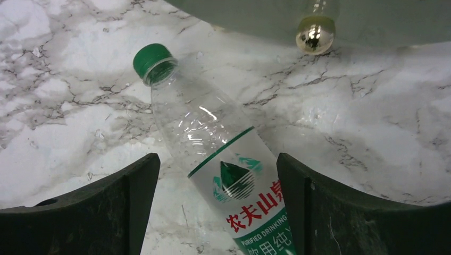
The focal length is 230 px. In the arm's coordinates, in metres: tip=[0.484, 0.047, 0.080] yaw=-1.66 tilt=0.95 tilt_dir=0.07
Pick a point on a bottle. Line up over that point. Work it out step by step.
Bottle: at (232, 170)
Going straight down, the gripper lands at: (233, 152)
Offset right in the image ~ 0.010 m
Offset up in the image ~ -0.009 m
Image right, in the arm's axes = (cos(yaw), sin(yaw)) = (cos(-1.66), sin(-1.66)) = (-0.089, -0.996)
Image up, in the arm's axes = (-sin(yaw), cos(yaw)) = (0.996, -0.089)
Move = offset right * image right + offset up * image up = 0.010 * (-0.089, -0.996) + (-0.009) * (0.996, -0.089) = (-0.010, -0.009) m
New position = tip + move = (0.484, 0.047) + (-0.010, -0.009) = (0.474, 0.038) m
Distance to move = sqrt((-0.010)**2 + (-0.009)**2) = 0.013 m
Lined up before moving (within 0.02 m)? 0.013 < 0.02, so yes
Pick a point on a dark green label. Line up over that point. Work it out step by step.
Dark green label: at (268, 241)
Going straight down, the gripper lands at: (233, 152)
Offset right in the image ~ 0.032 m
Offset up in the image ~ -0.053 m
Image right, in the arm's axes = (cos(yaw), sin(yaw)) = (cos(-1.66), sin(-1.66)) = (-0.089, -0.996)
Image up, in the arm's axes = (-sin(yaw), cos(yaw)) = (0.996, -0.089)
Move = offset right * image right + offset up * image up = 0.032 * (-0.089, -0.996) + (-0.053) * (0.996, -0.089) = (-0.056, -0.027) m
New position = tip + move = (0.484, 0.047) + (-0.056, -0.027) = (0.428, 0.020) m
Distance to move = sqrt((-0.056)**2 + (-0.027)**2) = 0.062 m
Lined up before moving (within 0.02 m)? 0.062 >= 0.02, so no
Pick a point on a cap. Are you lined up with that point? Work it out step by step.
Cap: at (154, 52)
Going straight down, the gripper lands at: (233, 152)
Offset right in the image ~ -0.061 m
Offset up in the image ~ 0.085 m
Image right, in the arm's axes = (cos(yaw), sin(yaw)) = (cos(-1.66), sin(-1.66)) = (-0.089, -0.996)
Image up, in the arm's axes = (-sin(yaw), cos(yaw)) = (0.996, -0.089)
Move = offset right * image right + offset up * image up = -0.061 * (-0.089, -0.996) + 0.085 * (0.996, -0.089) = (0.090, 0.053) m
New position = tip + move = (0.484, 0.047) + (0.090, 0.053) = (0.574, 0.100) m
Distance to move = sqrt(0.090**2 + 0.053**2) = 0.104 m
Lined up (within 0.02 m)? 0.104 >= 0.02, so no
